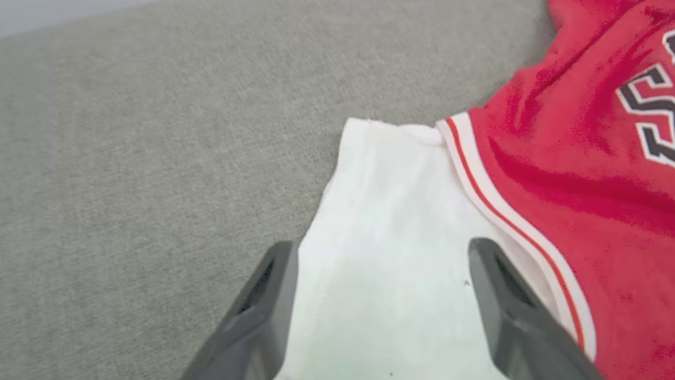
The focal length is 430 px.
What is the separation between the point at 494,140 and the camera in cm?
20.5

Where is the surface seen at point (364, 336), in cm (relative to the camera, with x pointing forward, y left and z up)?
(17.0, -1.1, -5.9)

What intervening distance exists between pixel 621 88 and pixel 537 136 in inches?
2.24

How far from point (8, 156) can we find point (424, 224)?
0.714 ft

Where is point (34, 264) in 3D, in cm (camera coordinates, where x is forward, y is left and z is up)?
(20.0, 13.4, -3.3)

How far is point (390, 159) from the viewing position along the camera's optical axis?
208mm

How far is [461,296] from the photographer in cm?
17.0

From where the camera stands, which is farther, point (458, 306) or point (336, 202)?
point (336, 202)

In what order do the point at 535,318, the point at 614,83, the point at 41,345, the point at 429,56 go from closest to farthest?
1. the point at 535,318
2. the point at 41,345
3. the point at 614,83
4. the point at 429,56

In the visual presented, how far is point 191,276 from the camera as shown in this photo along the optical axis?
191 mm

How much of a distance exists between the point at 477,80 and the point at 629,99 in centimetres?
8.2

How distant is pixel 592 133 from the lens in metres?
0.20

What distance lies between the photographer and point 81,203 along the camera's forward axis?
0.22 meters

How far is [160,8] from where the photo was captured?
12.36 inches

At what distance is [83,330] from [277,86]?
0.504 ft

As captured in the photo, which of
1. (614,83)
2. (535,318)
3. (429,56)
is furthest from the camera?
(429,56)

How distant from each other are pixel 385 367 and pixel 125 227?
0.13 m

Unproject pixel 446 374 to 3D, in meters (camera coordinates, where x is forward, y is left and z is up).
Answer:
(0.160, -0.043, -0.073)

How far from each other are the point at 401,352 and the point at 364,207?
0.07m

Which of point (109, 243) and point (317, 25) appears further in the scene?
point (317, 25)

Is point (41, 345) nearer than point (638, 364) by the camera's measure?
No

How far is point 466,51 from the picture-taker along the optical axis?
0.867 ft

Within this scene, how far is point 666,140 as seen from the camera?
0.590ft
